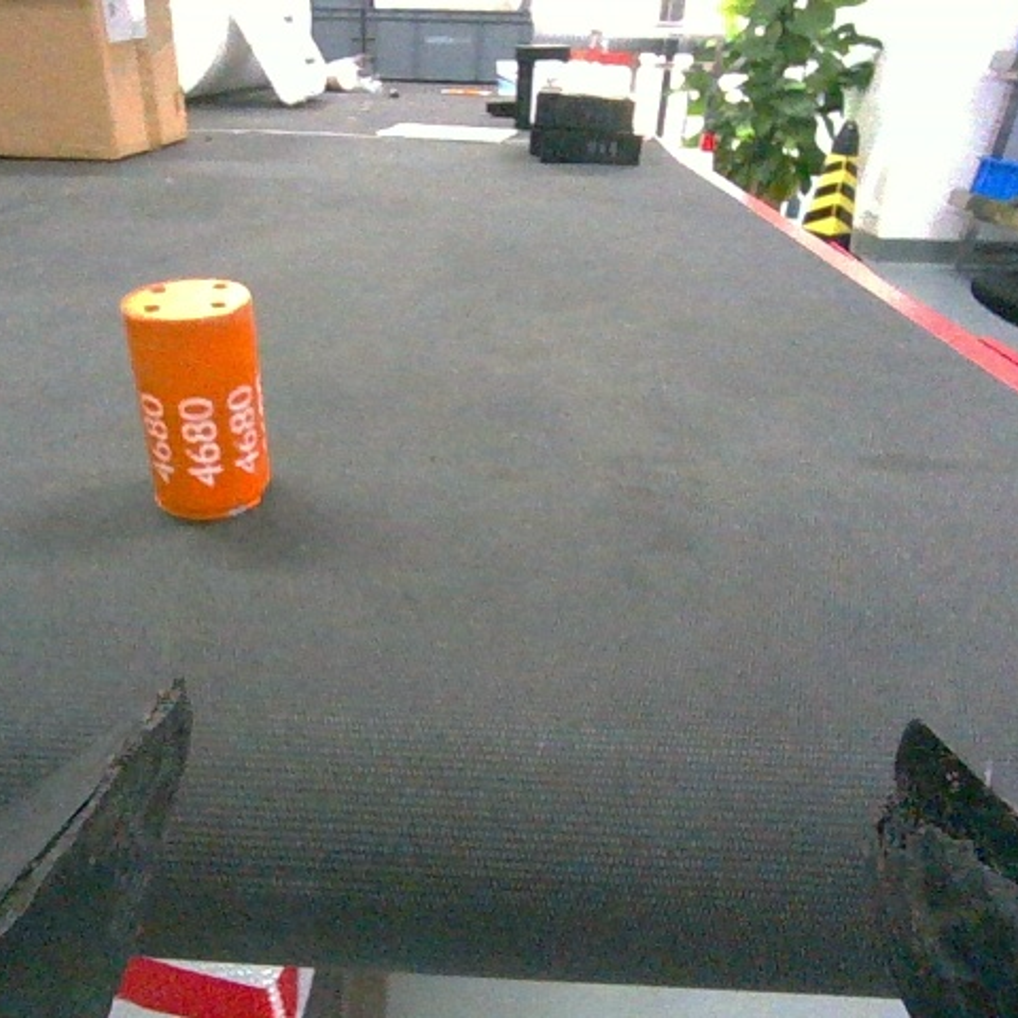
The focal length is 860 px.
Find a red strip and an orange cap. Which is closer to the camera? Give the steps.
Red strip: at (946, 327), depth ≈ 58.2 cm
Orange cap: at (198, 395), depth ≈ 30.0 cm
Depths: 30.0 < 58.2
Closer: orange cap
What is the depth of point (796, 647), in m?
0.273
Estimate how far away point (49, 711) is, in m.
0.244
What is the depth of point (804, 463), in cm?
38.5
